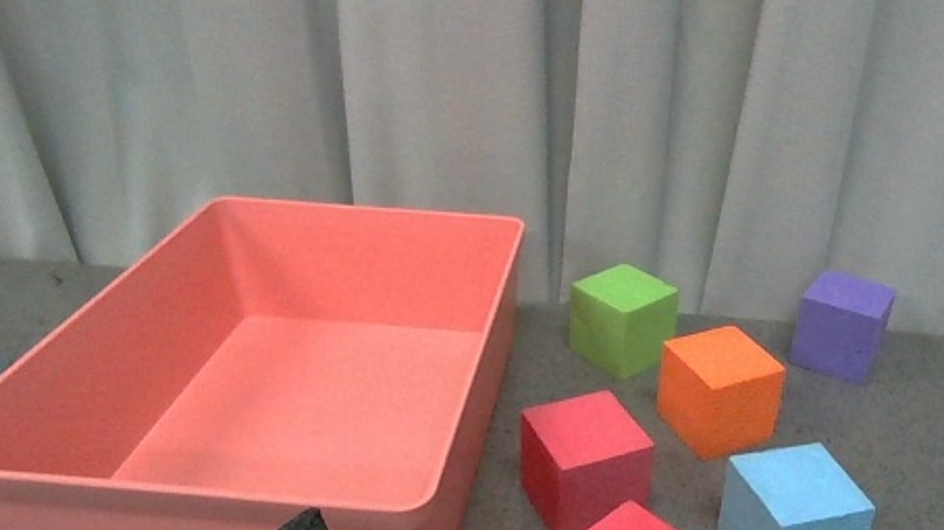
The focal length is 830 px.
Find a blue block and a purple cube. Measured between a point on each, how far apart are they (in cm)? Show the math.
Blue block: pixel (793, 522), depth ≈ 42.8 cm
Purple cube: pixel (843, 306), depth ≈ 62.9 cm
Difference across the image ≈ 15.7 cm
Depth difference = 62.9 − 42.8 = 20.1 cm
Straight-line distance = √(difference across the image² + depth difference²) = √(15.7² + 20.1²) = 25.5 cm
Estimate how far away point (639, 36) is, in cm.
60.2
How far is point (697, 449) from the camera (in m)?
0.564
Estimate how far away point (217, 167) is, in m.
0.696
